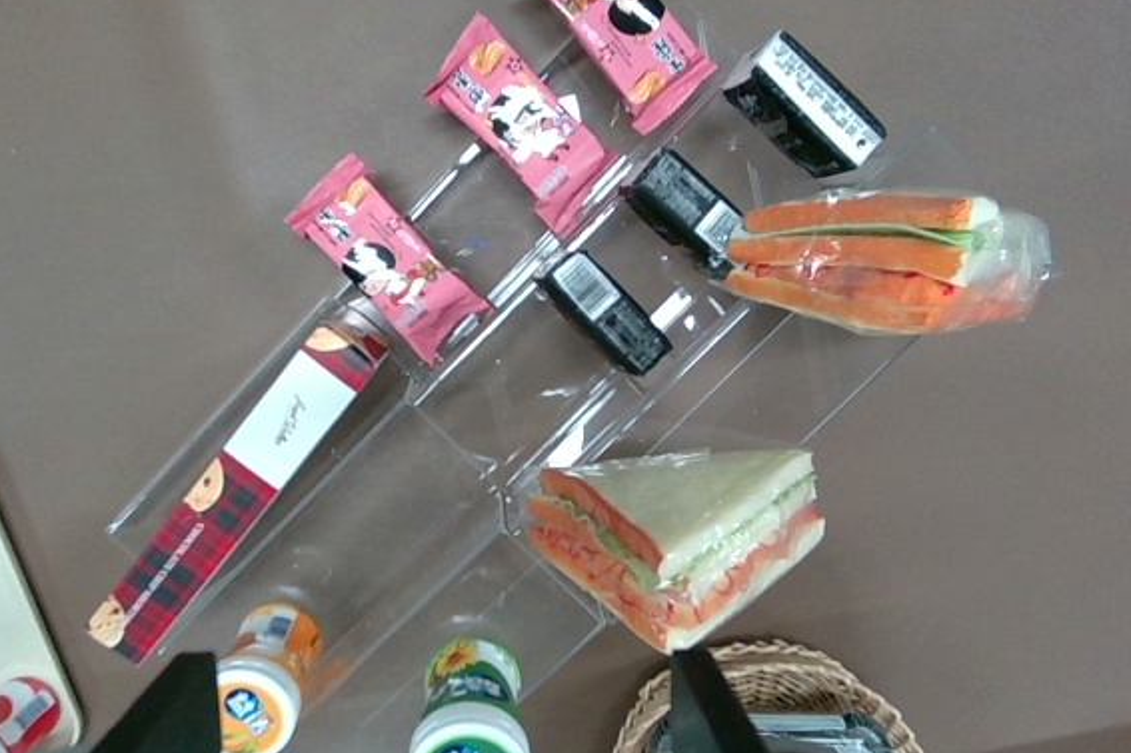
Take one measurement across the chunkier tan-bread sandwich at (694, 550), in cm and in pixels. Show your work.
Physical span ≈ 13.9 cm
Opposite edges: (553, 566), (821, 536)
Span in pixels = √((821 - 553)² + (566 - 536)²) = 270 px
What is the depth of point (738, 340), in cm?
53.7
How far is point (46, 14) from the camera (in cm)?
49.7
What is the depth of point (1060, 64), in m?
0.504
